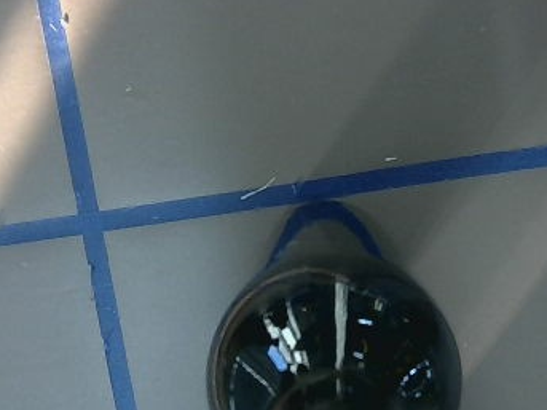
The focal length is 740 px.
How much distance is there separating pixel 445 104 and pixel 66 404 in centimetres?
23.6

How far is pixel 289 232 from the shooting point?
34.5 centimetres

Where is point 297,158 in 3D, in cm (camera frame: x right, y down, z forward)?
(1.1, -2.2, 34.7)

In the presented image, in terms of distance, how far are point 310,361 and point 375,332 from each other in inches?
0.73

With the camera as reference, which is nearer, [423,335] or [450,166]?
[423,335]

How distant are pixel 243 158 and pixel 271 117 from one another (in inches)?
0.93

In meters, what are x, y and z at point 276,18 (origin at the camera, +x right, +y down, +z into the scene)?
(0.002, -0.085, 0.339)

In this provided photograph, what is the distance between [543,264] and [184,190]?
0.574 ft

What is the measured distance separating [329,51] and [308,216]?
76mm

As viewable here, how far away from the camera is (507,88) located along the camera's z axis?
337 millimetres

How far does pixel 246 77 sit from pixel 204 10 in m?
0.04

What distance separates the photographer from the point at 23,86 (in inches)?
13.77

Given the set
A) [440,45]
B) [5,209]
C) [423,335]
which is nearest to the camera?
[423,335]

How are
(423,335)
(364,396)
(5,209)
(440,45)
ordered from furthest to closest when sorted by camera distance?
1. (5,209)
2. (440,45)
3. (423,335)
4. (364,396)

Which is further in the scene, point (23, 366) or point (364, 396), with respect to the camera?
point (23, 366)

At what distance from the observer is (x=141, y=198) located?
354 mm

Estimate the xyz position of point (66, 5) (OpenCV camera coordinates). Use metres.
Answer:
(-0.094, -0.090, 0.344)

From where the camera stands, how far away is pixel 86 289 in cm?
36.1

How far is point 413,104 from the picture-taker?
34.1 cm

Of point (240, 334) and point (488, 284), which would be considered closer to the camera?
point (240, 334)

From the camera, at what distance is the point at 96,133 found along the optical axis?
35.1 cm

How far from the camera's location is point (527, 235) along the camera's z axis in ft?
1.13

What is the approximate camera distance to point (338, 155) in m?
0.35
